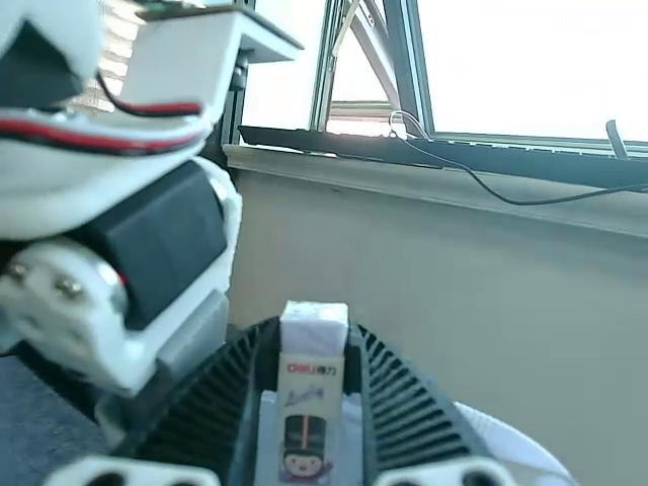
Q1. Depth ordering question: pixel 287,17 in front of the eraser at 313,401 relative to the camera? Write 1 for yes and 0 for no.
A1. 0

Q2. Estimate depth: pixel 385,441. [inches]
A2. 3.3 in

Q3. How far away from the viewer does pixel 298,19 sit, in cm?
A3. 60.9 cm

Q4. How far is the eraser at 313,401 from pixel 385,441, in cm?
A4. 4.0 cm

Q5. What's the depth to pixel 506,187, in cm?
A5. 35.4 cm

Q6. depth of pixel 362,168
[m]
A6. 0.439 m

